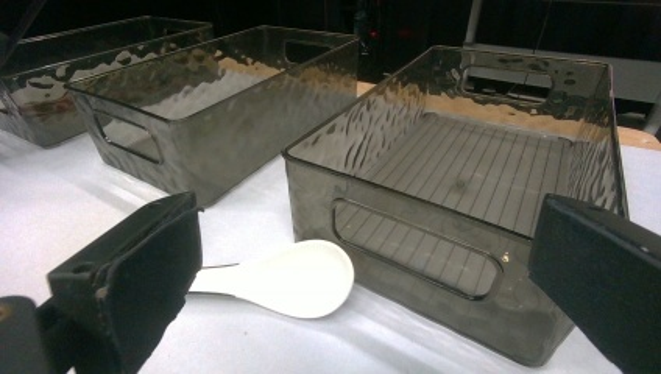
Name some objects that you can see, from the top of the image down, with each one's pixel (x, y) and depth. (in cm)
- gray transparent plastic bin: [36, 106]; 33.1 cm
- gray transparent plastic bin: [200, 119]; 23.2 cm
- gray transparent plastic bin: [434, 184]; 28.2 cm
- white spoon: [311, 278]; 18.8 cm

